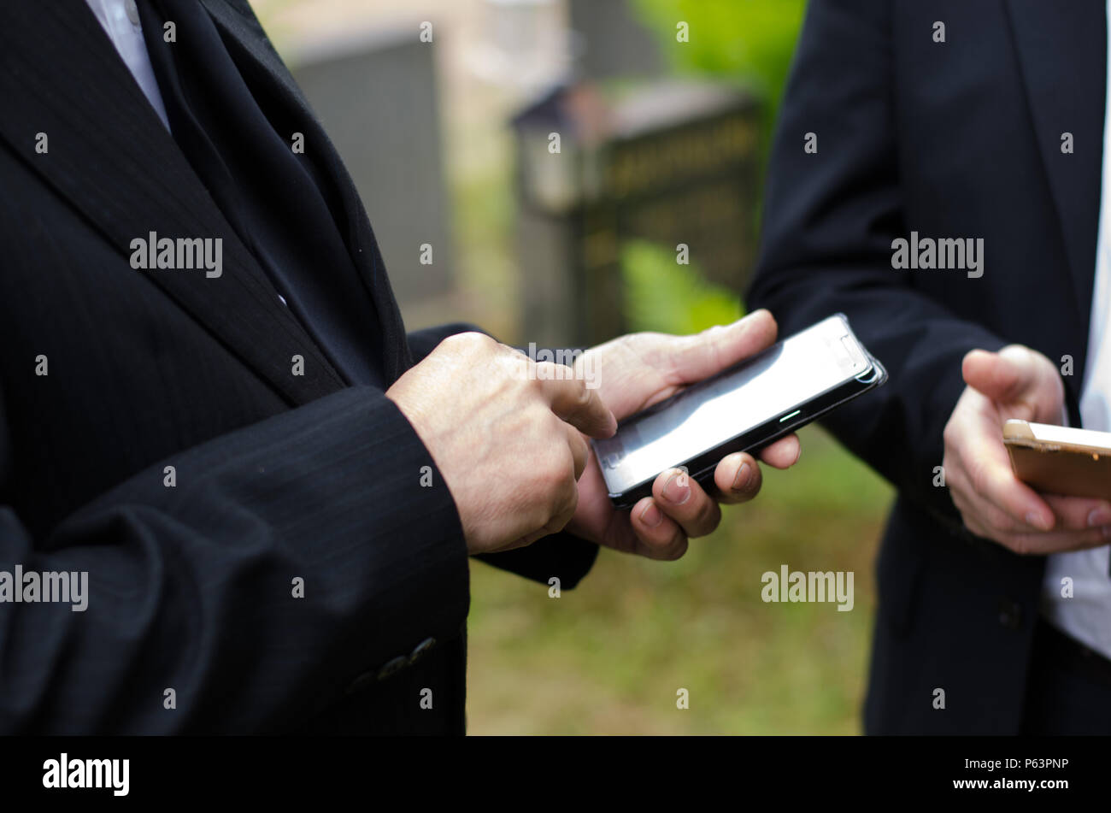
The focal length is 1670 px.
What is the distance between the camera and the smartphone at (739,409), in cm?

72.0 centimetres

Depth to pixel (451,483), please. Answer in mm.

580 millimetres

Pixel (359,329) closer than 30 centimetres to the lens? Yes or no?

No

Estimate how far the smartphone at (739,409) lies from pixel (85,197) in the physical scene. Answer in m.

0.294 metres

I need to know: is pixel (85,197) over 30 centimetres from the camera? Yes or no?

Yes

